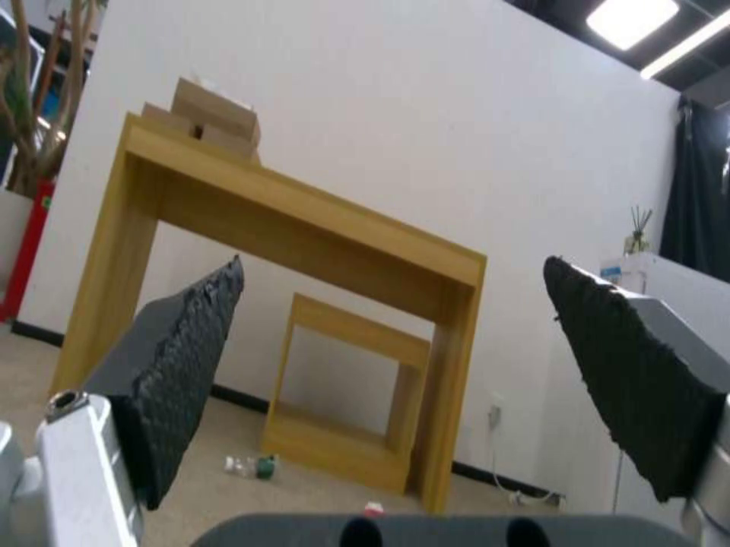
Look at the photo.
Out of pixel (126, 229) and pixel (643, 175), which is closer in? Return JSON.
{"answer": "pixel (126, 229)"}

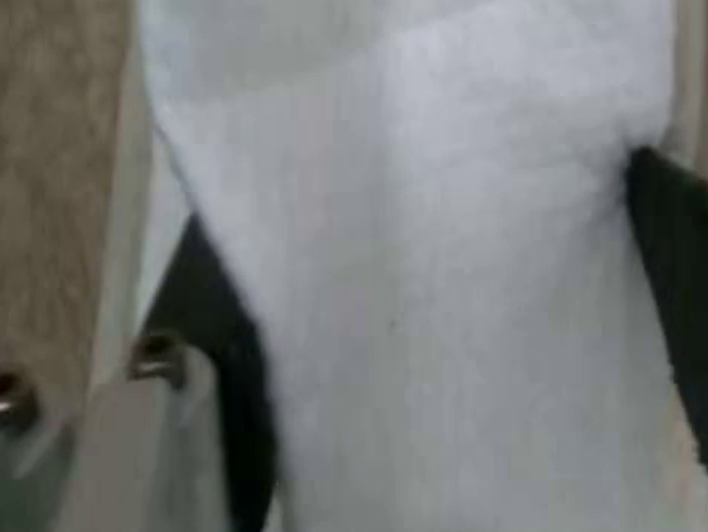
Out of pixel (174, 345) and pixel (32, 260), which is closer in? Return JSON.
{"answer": "pixel (174, 345)"}

